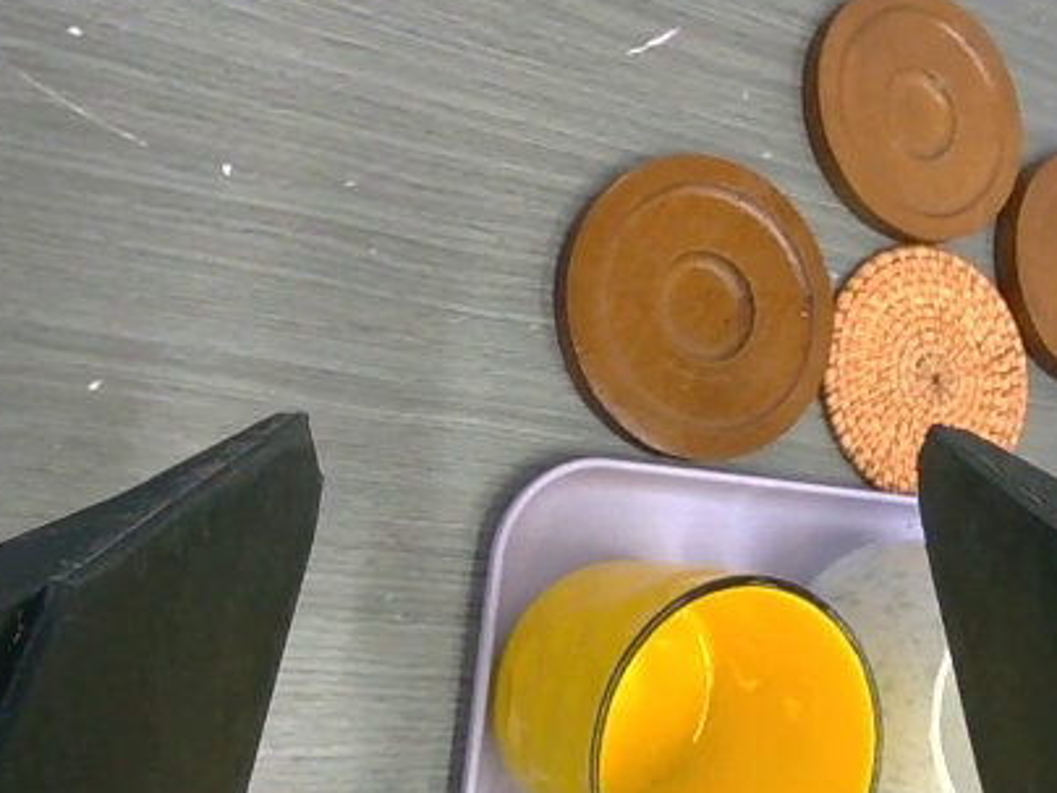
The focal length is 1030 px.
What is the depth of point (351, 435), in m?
0.312
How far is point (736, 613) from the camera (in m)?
0.306
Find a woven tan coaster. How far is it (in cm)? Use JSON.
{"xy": [924, 352], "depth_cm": 41.2}
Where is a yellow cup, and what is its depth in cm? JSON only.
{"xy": [686, 710], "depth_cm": 33.1}
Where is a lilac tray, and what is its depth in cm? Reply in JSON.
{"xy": [592, 509], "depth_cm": 33.9}
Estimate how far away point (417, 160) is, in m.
0.332
